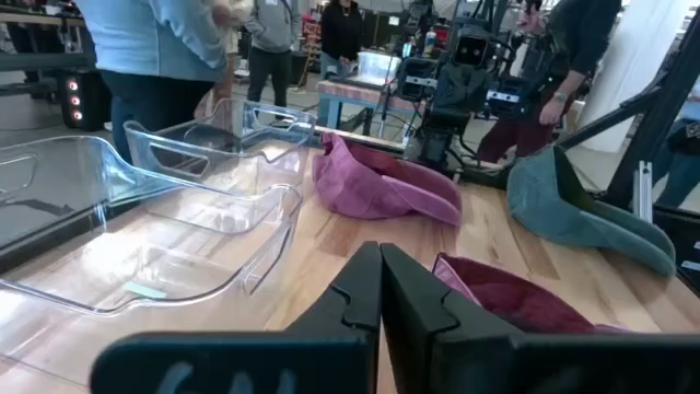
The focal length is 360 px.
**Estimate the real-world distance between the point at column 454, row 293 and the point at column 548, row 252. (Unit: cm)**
Between the point at column 454, row 293 and the point at column 548, row 252, the distance is 51.9 cm.

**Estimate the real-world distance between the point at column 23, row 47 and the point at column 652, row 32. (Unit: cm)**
Between the point at column 23, row 47 and the point at column 652, row 32, the distance is 513.5 cm.

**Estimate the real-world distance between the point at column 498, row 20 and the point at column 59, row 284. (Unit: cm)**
Between the point at column 498, row 20 and the point at column 59, row 284, the distance is 68.9 cm.

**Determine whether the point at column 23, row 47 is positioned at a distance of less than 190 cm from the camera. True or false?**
false

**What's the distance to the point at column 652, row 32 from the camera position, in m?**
Seen from the camera, the point at column 652, row 32 lies at a depth of 3.211 m.

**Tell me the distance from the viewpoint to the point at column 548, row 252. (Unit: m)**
The camera is separated from the point at column 548, row 252 by 0.516 m.

